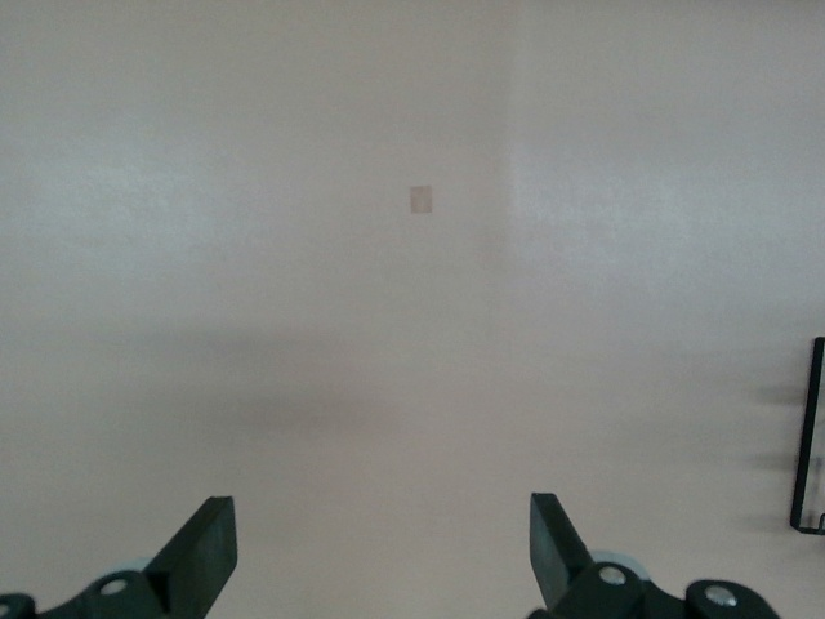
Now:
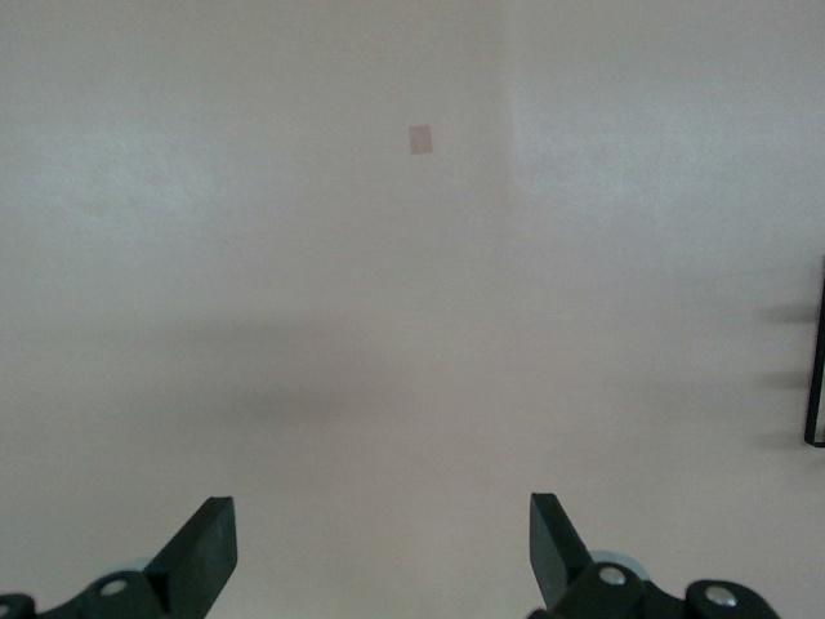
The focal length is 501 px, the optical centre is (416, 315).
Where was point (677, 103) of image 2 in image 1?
[673, 183]
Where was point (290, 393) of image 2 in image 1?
[272, 442]
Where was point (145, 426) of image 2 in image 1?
[120, 465]
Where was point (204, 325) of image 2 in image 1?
[190, 367]
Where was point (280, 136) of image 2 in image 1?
[282, 185]
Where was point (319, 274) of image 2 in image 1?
[310, 323]
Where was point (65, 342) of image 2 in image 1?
[46, 374]
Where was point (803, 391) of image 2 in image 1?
[790, 474]
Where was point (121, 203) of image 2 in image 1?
[119, 239]
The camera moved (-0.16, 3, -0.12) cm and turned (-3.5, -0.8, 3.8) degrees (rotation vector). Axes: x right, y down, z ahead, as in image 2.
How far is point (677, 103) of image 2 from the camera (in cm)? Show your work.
Match in image 1: (673, 183)
Lens distortion: small
Corrected for the turn = (673, 183) rotated by (3.5, 0.8, -3.8) degrees = (676, 131)
Parallax in y = 131 - 103 = 28 px
Pixels from centre = 131 - 315 = -184 px
Depth = (focal length × move down - pixels from centre × move ahead) / parallax = (501 × 3 - (-184) × (-0.12)) / 28 = (1503 - 22.08) / 28 = 1480.92 / 28 = 52.9 cm
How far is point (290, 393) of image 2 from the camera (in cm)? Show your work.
Match in image 1: (272, 442)
Lens distortion: small
Corrected for the turn = (272, 442) rotated by (3.5, 0.8, -3.8) degrees = (289, 418)
Parallax in y = 418 - 393 = 25 px
Pixels from centre = 418 - 315 = 103 px
Depth = (focal length × move down - pixels from centre × move ahead) / parallax = (501 × 3 - 103 × (-0.12)) / 25 = (1503 - (-12.36)) / 25 = 1515.36 / 25 = 60.6 cm
